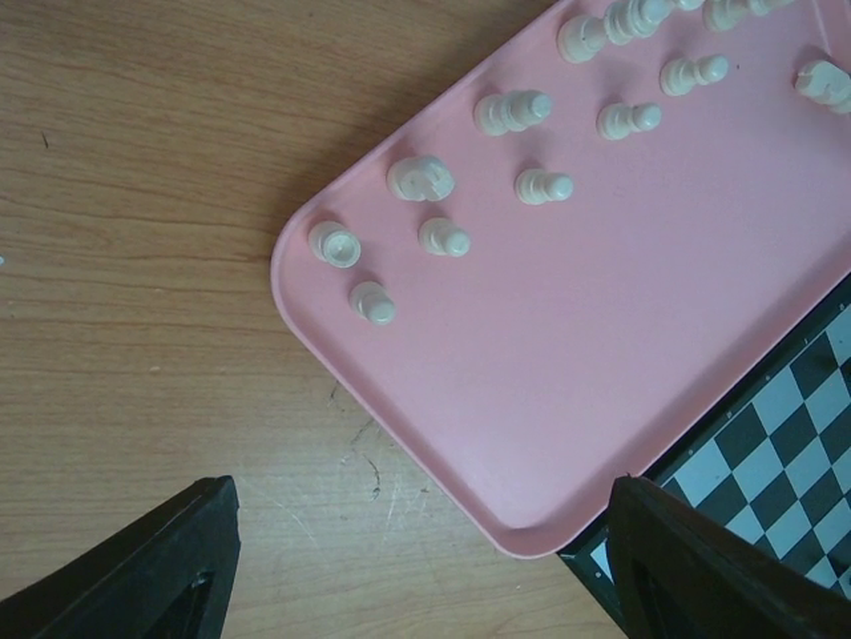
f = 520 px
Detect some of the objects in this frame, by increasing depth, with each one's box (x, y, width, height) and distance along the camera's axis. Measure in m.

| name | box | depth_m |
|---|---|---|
| white chess piece | [308, 221, 54, 48] | 0.181 |
| white chess piece | [387, 156, 68, 45] | 0.183 |
| white chess piece | [475, 91, 77, 45] | 0.191 |
| white chess piece | [350, 281, 46, 45] | 0.206 |
| white chess piece | [419, 217, 52, 40] | 0.210 |
| white chess piece | [557, 15, 52, 49] | 0.212 |
| white chess piece | [515, 169, 59, 36] | 0.222 |
| white chess piece | [597, 103, 65, 38] | 0.230 |
| white chess piece | [660, 55, 70, 42] | 0.239 |
| pink tray | [271, 0, 580, 558] | 0.247 |
| black and white chessboard | [560, 280, 291, 342] | 0.315 |

